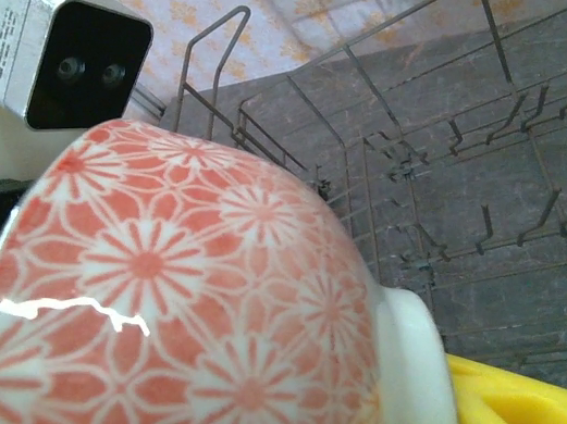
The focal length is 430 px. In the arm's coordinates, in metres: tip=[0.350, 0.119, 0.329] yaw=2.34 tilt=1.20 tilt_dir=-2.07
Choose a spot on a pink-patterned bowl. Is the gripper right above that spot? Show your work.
Pink-patterned bowl: at (175, 309)
Spot straight below the gripper: (262, 367)
Gap right in the picture ~ 0.016 m (measured in the arm's xy plane; from this camera angle, the point appears left of the landing spot)
Gap up in the picture ~ -0.004 m
Picture right, in the arm's axes = (cos(yaw), sin(yaw)) = (cos(2.34), sin(2.34)) = (-0.696, 0.718)
Picture up, in the arm's axes = (-sin(yaw), cos(yaw)) = (-0.718, -0.696)
Move = gap right * picture right + gap up * picture up = 0.016 * (-0.696, 0.718) + (-0.004) * (-0.718, -0.696) = (-0.008, 0.014) m
New position = tip + move = (0.350, 0.119) + (-0.008, 0.014) = (0.342, 0.133) m
Distance to move = sqrt((-0.008)**2 + 0.014**2) = 0.016 m
Lined up (within 0.02 m)? 0.016 < 0.02, so yes
